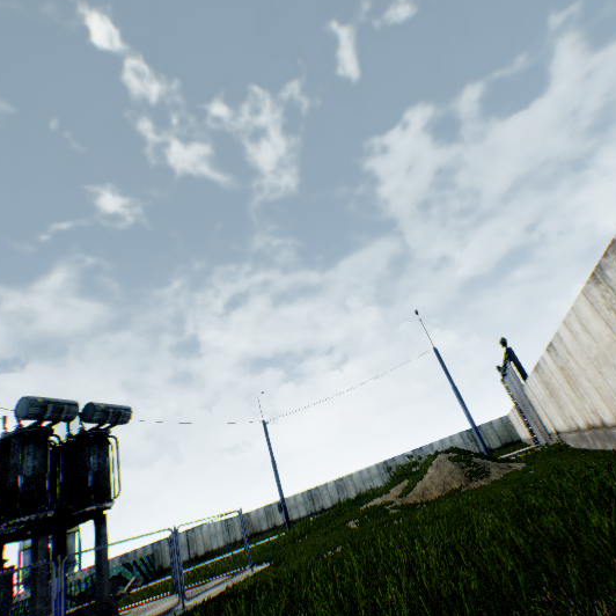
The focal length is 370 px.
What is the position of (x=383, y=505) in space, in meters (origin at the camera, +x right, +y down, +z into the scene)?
(3.47, 8.97, 16.86)

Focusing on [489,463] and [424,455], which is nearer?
[489,463]

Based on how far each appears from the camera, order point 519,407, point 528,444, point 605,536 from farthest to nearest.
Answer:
point 528,444
point 519,407
point 605,536

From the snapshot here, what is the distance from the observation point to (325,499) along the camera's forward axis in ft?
158

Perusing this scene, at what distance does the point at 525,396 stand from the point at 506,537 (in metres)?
22.3

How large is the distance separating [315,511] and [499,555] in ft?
162

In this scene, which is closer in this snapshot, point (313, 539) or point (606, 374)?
point (606, 374)

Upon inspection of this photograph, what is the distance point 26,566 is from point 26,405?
20.4 feet

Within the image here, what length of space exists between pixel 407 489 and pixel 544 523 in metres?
14.5

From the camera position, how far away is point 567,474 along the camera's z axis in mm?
8317

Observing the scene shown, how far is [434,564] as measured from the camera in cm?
459

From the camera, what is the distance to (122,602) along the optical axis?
692 inches

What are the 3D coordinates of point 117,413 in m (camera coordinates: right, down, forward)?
(-7.88, 4.39, 15.60)

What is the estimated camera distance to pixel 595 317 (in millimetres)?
8153

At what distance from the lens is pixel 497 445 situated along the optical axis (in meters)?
41.9

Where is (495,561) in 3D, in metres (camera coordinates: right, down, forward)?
(2.32, 3.13, 4.57)

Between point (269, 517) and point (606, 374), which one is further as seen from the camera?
point (269, 517)

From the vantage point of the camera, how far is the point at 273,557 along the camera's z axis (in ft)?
51.6

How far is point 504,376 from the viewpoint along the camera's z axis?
30.6 meters

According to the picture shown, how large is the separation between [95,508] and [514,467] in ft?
58.5

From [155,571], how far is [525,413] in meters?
41.4

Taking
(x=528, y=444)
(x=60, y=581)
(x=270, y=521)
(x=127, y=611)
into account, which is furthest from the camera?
(x=270, y=521)
